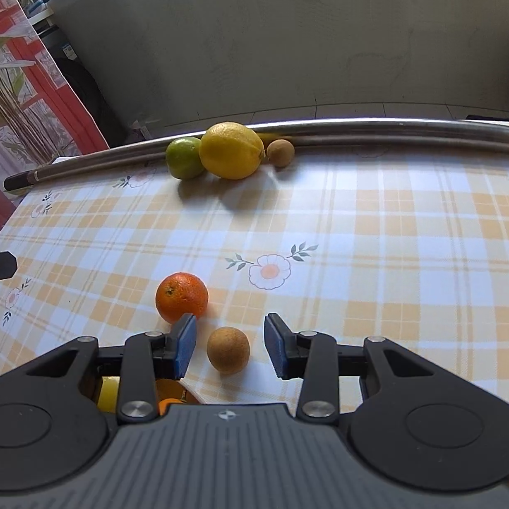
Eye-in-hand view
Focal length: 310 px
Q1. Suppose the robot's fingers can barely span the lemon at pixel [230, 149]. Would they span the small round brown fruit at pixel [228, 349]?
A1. yes

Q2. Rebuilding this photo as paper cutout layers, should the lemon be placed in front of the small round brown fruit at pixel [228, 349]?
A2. no

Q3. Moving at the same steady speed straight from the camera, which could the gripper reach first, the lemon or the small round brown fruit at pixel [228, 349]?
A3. the small round brown fruit

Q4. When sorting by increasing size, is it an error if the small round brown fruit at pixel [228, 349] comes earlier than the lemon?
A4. no

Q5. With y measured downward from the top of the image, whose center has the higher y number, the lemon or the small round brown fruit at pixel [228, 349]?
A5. the small round brown fruit

